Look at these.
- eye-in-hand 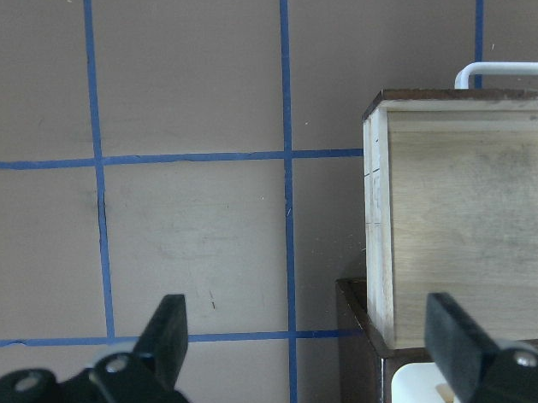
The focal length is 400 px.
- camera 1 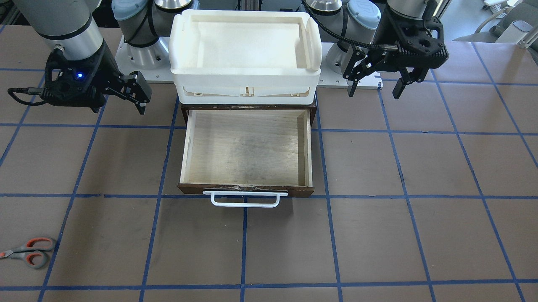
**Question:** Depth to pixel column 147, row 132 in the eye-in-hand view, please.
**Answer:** I'd estimate 50.6 centimeters.

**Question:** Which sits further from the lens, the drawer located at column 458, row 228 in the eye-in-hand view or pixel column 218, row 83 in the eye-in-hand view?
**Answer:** The farther one is pixel column 218, row 83 in the eye-in-hand view.

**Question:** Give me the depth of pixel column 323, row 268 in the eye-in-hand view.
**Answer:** Pixel column 323, row 268 in the eye-in-hand view sits about 51.8 centimeters away.

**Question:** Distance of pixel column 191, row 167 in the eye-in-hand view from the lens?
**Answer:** Around 50.9 centimeters.

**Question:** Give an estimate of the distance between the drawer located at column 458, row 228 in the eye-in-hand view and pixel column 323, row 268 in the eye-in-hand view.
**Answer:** I'd say 18.2 centimeters.

